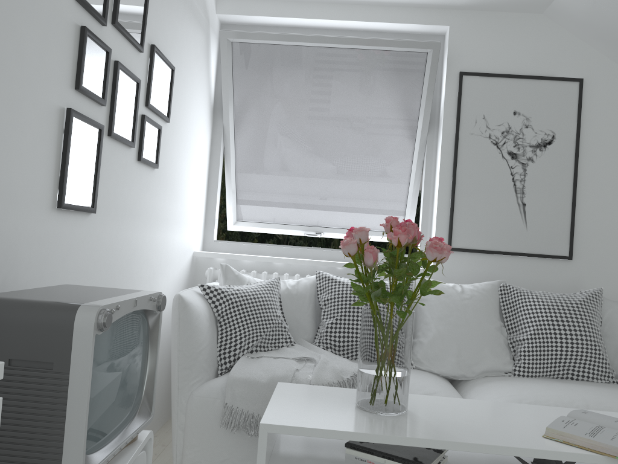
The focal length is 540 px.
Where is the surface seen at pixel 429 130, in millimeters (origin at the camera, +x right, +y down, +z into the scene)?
(752, -635, 3344)

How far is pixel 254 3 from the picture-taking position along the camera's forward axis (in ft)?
10.8

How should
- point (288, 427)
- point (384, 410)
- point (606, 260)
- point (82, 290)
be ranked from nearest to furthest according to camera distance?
point (82, 290)
point (288, 427)
point (384, 410)
point (606, 260)

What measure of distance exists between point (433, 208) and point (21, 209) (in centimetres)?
243

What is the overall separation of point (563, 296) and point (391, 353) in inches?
60.5

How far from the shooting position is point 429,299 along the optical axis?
2.73m

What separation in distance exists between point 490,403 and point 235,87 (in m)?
2.38

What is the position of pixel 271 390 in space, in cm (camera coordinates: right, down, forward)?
(-15, 63, 212)

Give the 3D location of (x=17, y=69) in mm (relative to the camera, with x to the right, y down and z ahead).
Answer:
(-749, -416, 1374)

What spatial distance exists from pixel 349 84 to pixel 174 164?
122 centimetres

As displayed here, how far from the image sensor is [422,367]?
2.56m

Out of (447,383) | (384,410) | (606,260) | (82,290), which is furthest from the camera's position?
(606,260)

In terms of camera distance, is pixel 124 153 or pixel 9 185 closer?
pixel 9 185

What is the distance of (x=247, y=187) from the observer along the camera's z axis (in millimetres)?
3652

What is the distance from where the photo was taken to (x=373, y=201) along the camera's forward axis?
3.62 metres

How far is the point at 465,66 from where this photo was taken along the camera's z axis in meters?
3.21

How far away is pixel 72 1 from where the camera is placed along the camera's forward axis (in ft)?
5.30

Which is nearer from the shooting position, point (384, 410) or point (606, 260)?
point (384, 410)

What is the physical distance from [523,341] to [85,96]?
7.17ft

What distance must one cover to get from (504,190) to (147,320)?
7.91 ft

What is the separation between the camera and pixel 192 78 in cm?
291

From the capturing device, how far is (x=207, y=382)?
2240 millimetres
